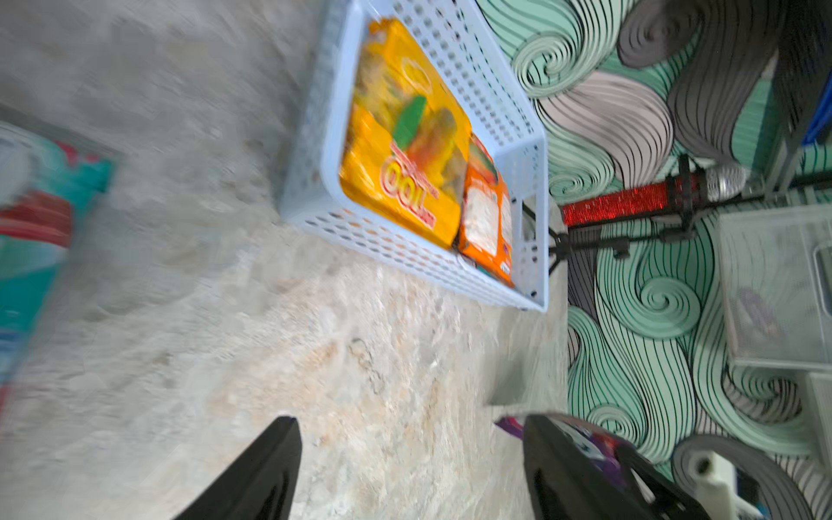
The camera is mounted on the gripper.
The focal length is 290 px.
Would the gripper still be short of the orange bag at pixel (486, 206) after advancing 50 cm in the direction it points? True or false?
False

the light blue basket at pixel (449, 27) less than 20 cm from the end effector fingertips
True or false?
False

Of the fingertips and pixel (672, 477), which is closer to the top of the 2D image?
The fingertips

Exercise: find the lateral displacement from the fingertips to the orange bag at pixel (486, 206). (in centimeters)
Right 8.9 cm

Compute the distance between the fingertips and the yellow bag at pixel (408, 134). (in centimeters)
Roughly 20.2 cm

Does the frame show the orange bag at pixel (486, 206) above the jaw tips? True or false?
True

